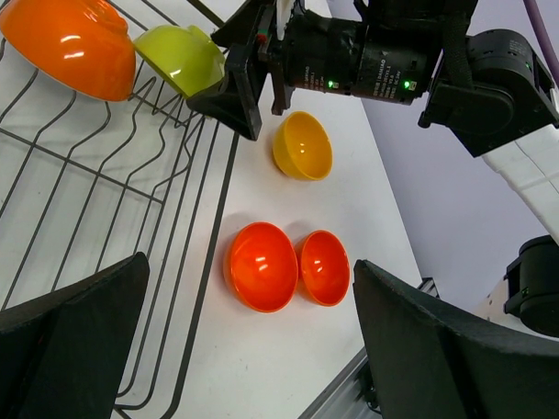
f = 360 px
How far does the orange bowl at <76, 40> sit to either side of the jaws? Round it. Left by 15 centimeters.
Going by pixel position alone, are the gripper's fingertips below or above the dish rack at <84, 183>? Below.
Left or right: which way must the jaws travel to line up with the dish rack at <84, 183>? Left.
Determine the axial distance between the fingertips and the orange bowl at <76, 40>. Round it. Approximately 22 centimeters.
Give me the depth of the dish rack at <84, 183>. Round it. Approximately 37 centimeters.
